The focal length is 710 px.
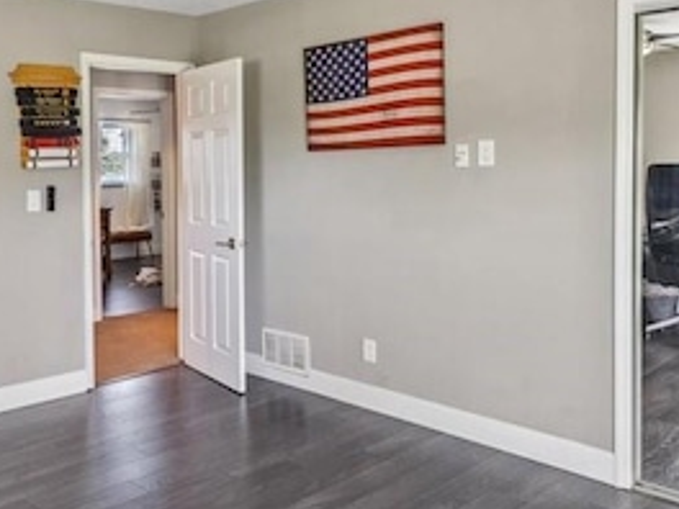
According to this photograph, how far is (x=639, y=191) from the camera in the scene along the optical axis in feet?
11.2

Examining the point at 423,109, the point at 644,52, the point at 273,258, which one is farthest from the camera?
the point at 273,258

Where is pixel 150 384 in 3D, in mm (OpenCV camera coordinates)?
(-1303, 868, 4807)

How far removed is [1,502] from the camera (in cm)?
309

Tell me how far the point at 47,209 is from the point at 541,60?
301 cm

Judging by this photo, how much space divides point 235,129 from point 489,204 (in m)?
1.70

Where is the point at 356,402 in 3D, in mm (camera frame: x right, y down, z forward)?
(65, 873, 4515)

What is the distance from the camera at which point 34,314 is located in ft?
14.1

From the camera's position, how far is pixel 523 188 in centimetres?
370

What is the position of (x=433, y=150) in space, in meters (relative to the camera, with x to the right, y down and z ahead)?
(0.49, -0.59, 4.00)

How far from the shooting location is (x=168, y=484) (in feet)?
11.0

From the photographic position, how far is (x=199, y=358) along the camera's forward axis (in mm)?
5090

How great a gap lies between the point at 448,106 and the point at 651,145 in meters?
1.00

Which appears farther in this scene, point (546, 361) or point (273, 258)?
point (273, 258)

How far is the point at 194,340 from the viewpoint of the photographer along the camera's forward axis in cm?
512

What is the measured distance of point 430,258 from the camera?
4092 millimetres

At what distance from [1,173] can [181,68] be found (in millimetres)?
1586

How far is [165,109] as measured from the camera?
268 inches

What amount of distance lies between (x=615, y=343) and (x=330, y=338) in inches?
67.5

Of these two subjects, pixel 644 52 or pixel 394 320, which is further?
pixel 394 320

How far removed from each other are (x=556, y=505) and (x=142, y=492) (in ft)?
5.92

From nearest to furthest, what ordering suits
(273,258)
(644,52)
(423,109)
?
(644,52)
(423,109)
(273,258)
